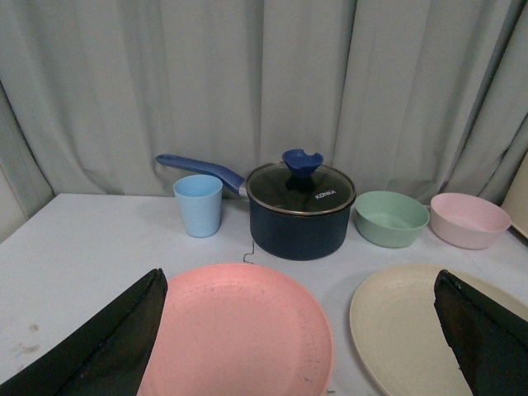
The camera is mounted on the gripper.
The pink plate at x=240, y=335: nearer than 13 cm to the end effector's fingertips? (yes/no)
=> no
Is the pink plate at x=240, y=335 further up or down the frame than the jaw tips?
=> down
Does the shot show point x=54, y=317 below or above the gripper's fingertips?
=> below
